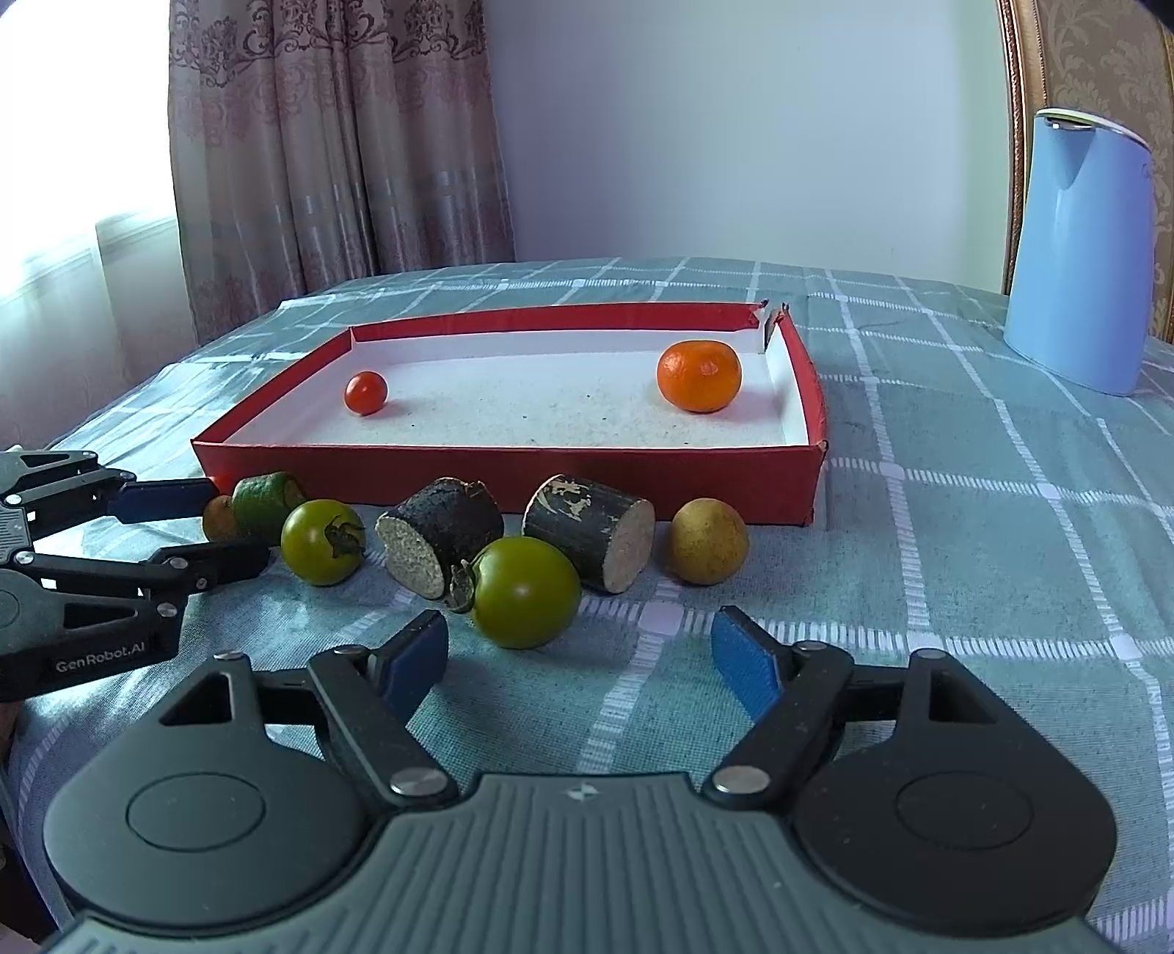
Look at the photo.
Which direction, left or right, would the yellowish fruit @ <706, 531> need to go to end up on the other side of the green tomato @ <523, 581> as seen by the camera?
left
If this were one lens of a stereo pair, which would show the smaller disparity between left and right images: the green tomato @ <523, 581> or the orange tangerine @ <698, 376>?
the orange tangerine
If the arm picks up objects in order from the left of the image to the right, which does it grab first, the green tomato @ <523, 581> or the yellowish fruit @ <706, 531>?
the green tomato
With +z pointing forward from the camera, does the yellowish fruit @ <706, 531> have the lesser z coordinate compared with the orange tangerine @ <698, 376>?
yes
